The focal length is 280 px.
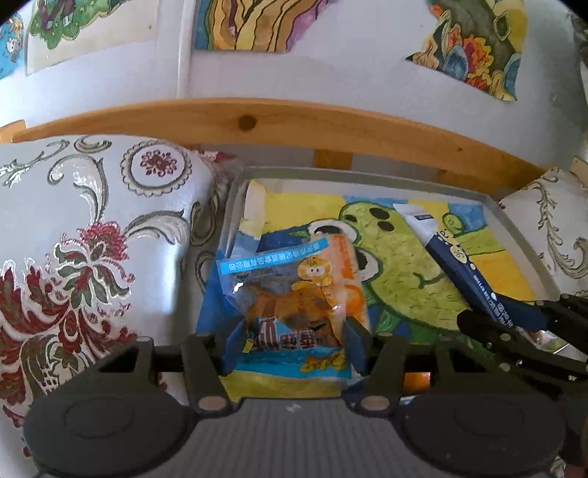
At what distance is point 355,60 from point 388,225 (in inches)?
9.06

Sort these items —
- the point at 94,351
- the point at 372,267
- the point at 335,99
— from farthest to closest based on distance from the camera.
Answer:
1. the point at 335,99
2. the point at 372,267
3. the point at 94,351

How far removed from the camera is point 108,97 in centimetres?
29.5

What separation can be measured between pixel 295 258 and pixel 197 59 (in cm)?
30.5

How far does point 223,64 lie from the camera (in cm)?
30.4

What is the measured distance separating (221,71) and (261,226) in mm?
221

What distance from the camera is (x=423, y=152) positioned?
32.6cm

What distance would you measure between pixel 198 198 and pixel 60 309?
0.151m

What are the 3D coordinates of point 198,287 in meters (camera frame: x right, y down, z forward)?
(-0.077, 0.038, 0.213)

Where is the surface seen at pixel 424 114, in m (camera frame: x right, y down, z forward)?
(0.199, -0.194, 0.362)

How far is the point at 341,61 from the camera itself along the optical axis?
0.317 m

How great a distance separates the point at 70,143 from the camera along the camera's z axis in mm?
182

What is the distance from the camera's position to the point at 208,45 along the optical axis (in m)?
0.284

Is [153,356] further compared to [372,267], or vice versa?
[372,267]

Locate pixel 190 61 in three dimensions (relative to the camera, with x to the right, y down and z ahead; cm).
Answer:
(-13.6, -23.7, 29.3)

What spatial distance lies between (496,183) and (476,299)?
309 millimetres

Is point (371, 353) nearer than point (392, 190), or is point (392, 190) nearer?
point (371, 353)

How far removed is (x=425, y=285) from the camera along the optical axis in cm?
24.2

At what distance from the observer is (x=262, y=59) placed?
0.307m

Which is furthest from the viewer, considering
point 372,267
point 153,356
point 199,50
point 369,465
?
point 199,50

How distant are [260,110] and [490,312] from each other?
0.294 meters

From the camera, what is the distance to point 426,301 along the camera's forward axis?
227 millimetres

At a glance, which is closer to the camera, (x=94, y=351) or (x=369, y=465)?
(x=369, y=465)
